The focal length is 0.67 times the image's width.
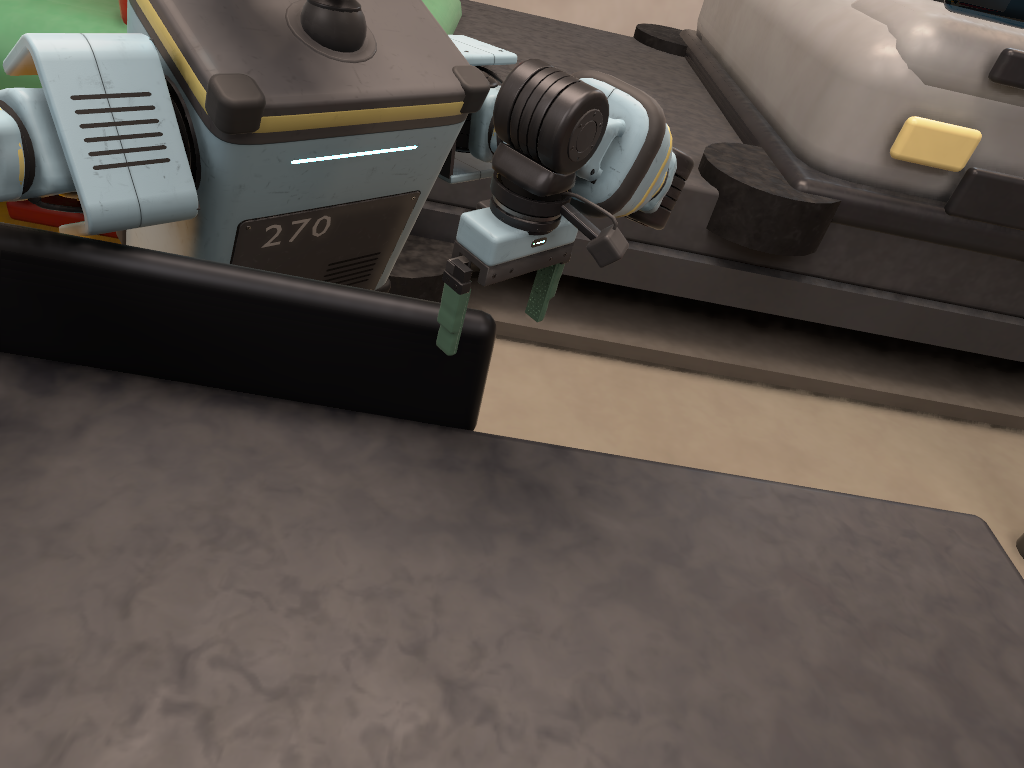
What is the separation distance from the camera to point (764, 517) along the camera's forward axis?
756 millimetres

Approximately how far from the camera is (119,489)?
2.041 ft

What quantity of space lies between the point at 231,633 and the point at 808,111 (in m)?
2.57

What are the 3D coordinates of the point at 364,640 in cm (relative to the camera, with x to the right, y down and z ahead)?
(-11.9, 20.6, 55.5)

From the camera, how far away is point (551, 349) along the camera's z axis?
2683 mm

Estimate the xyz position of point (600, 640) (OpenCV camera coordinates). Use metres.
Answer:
(0.076, 0.222, 0.597)

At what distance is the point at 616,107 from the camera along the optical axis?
599mm

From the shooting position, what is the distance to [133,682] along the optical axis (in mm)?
497

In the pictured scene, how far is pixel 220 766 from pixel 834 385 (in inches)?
107.72

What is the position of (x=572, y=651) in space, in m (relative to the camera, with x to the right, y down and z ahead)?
(0.051, 0.226, 0.584)

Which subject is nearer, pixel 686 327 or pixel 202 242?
pixel 202 242

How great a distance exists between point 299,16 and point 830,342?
276.9cm

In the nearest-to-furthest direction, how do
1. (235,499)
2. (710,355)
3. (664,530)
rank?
1. (235,499)
2. (664,530)
3. (710,355)

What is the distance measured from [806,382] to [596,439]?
3.295 feet

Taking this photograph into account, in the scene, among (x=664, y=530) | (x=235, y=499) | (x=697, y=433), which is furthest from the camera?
(x=697, y=433)

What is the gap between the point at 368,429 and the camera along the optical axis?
2.439 ft

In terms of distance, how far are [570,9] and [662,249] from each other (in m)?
5.41

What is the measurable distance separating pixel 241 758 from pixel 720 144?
2.62m

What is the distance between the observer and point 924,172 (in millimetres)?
2368

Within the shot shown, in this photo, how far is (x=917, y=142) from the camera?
88.52 inches

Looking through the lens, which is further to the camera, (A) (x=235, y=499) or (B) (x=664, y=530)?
(B) (x=664, y=530)

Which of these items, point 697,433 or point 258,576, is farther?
point 697,433

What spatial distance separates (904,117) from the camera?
225.9cm
